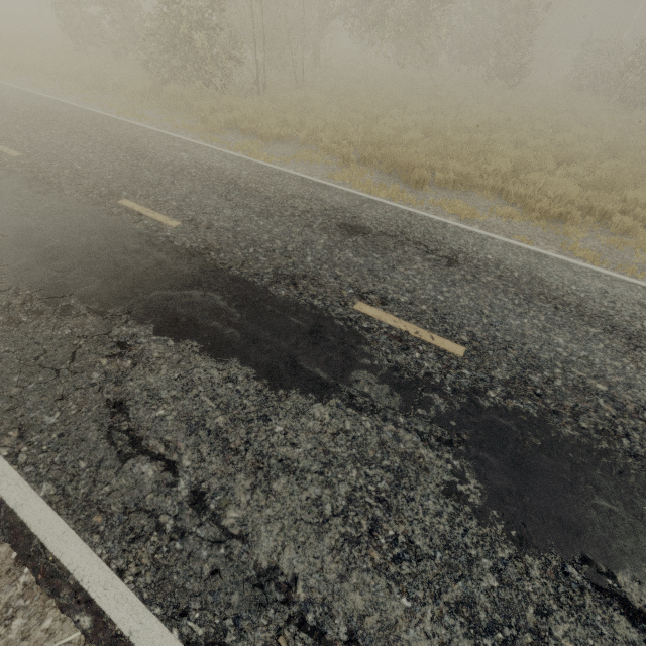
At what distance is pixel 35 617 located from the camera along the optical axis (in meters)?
2.25

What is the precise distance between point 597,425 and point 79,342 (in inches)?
226

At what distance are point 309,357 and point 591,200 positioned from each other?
8241 mm

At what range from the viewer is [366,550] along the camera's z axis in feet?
8.23

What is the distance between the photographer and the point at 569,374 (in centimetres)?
384

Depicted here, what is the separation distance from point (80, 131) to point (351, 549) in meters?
11.5

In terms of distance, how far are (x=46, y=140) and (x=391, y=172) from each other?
868 centimetres

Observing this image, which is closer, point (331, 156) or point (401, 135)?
point (331, 156)

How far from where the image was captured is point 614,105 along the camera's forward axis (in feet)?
58.9

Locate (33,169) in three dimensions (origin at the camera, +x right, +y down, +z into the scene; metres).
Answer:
(-6.05, -3.22, 6.76)

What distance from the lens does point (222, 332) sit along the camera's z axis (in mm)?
3939

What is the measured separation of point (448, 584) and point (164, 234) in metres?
5.75

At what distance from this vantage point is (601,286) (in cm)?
536

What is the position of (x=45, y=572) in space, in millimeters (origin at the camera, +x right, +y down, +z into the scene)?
(-2044, 1843, 2383)

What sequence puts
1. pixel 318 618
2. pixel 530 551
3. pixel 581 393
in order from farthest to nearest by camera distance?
pixel 581 393 → pixel 530 551 → pixel 318 618

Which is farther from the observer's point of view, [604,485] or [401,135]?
[401,135]

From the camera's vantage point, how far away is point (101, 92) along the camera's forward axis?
12.4 m

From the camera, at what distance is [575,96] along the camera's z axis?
19531 millimetres

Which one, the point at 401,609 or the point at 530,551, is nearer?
the point at 401,609

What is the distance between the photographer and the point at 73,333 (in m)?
3.81

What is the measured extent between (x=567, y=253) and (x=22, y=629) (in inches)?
347

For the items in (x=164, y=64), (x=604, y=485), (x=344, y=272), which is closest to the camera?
(x=604, y=485)

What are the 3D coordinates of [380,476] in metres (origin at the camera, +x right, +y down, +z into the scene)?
(0.51, 1.38, 2.89)
